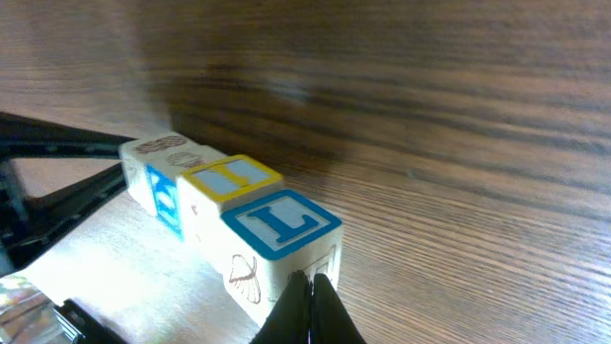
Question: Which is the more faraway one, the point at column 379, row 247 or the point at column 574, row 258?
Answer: point at column 379, row 247

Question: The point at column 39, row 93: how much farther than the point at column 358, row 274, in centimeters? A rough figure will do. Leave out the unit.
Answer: 12

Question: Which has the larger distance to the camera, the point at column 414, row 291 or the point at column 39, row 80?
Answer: point at column 39, row 80

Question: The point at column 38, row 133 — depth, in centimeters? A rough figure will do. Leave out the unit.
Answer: 14

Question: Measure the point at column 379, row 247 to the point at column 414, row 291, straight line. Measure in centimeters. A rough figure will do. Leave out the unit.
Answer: 2

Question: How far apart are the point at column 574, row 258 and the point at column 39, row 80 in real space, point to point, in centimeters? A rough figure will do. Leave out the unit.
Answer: 35

